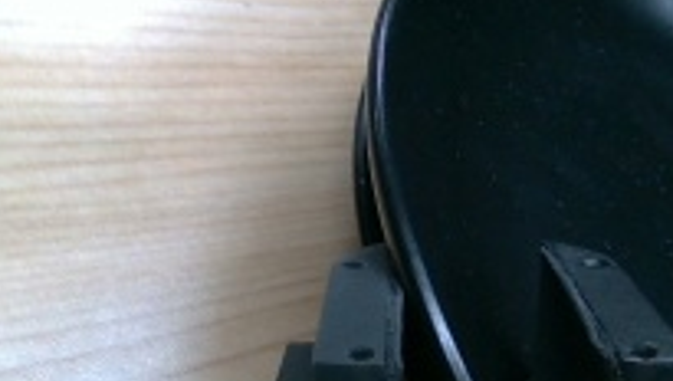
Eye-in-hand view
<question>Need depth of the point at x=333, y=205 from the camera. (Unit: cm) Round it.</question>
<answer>Its depth is about 17 cm.</answer>
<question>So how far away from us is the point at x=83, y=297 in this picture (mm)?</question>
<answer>Its depth is about 134 mm.</answer>
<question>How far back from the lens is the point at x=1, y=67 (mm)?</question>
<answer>The depth is 155 mm.</answer>
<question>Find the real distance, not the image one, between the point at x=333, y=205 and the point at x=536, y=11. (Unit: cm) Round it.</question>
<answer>About 8 cm.</answer>
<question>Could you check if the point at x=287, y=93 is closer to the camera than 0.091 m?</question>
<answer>no</answer>
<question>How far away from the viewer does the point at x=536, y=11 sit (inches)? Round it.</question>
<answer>Approximately 7 in.</answer>
